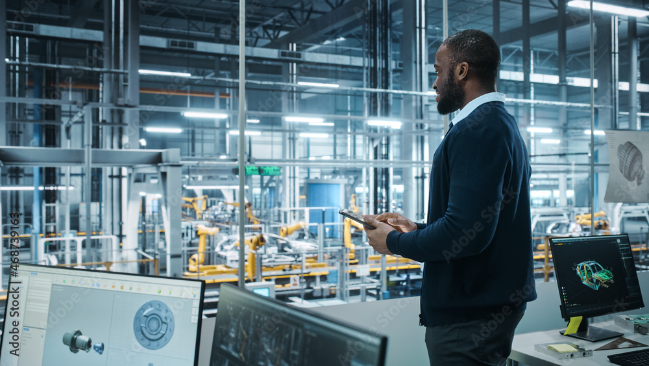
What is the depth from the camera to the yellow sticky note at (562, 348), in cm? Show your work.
Edges: (547, 348), (575, 348)
Physical size parallel to the image plane ≈ 11.4 cm
Size in pixels = 575 − 547 = 28 px
Focal length ≈ 490 px
Distance from the camera = focal length × physical size / size in pixels = 490 × 11.4 / 28 = 199.5 cm
